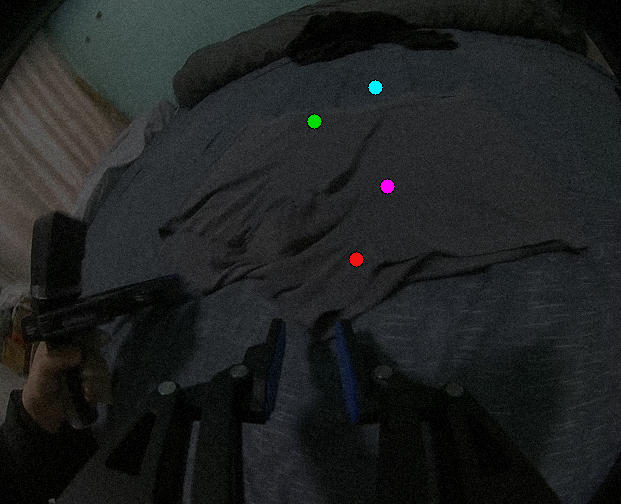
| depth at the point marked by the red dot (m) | 0.15 |
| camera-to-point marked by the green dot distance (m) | 0.25 |
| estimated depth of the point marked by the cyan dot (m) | 0.26 |
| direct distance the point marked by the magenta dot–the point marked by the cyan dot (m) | 0.22 |
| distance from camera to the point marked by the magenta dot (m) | 0.16 |
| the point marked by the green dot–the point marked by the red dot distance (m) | 0.20 |
